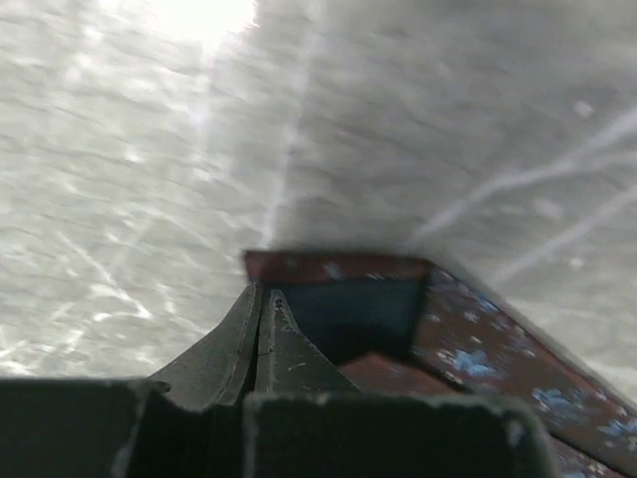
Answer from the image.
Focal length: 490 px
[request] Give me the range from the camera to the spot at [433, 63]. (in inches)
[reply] 4.5 in
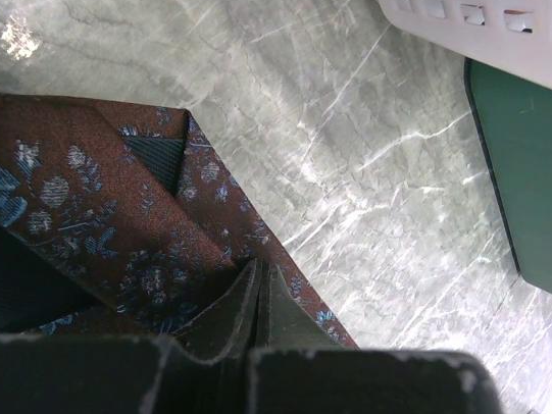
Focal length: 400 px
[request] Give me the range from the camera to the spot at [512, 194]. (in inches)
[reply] 10.3 in
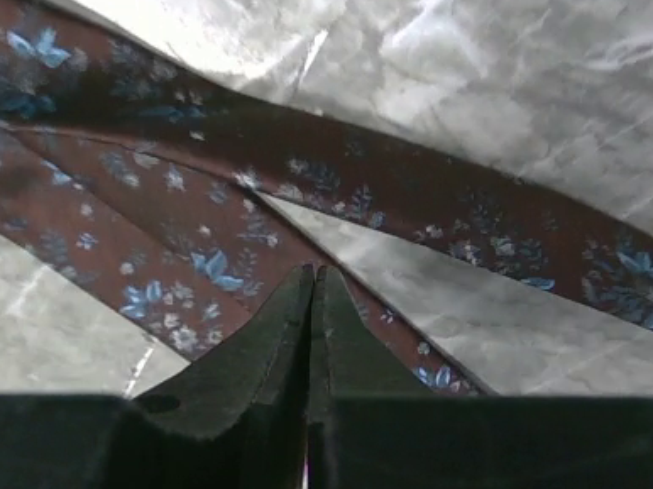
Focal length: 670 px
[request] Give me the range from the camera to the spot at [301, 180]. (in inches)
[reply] 6.5 in
